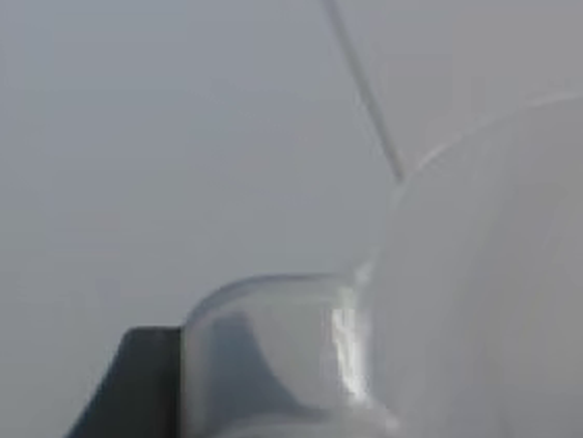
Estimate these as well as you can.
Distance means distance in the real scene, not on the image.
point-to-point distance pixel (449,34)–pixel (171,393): 0.460 m
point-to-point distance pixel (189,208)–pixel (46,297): 0.074 m
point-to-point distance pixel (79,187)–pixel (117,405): 0.361 m
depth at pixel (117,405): 0.099 m
